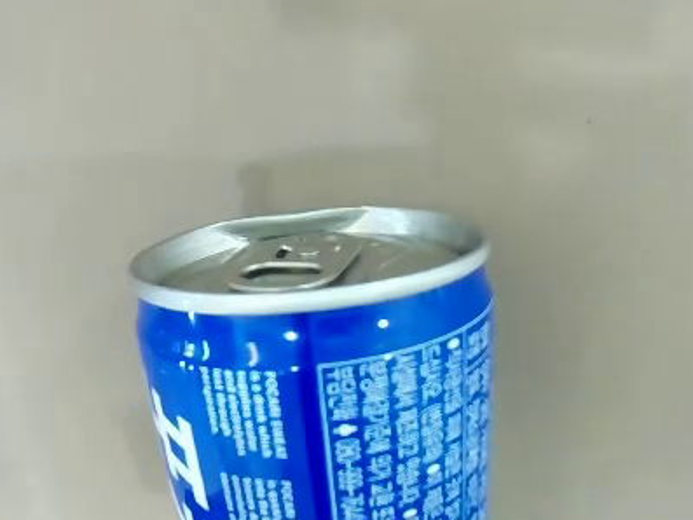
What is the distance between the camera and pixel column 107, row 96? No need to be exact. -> 13 cm or so.
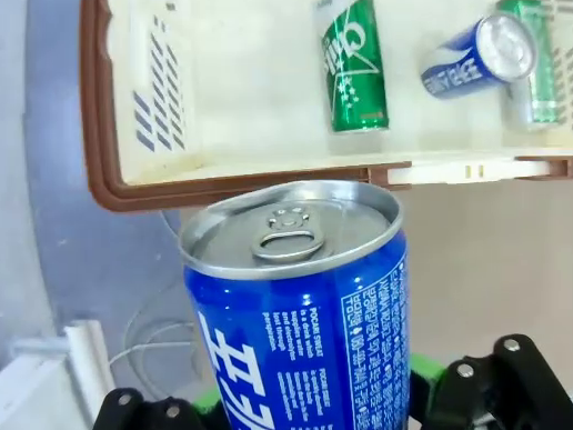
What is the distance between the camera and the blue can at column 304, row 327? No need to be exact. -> 8 cm or so.
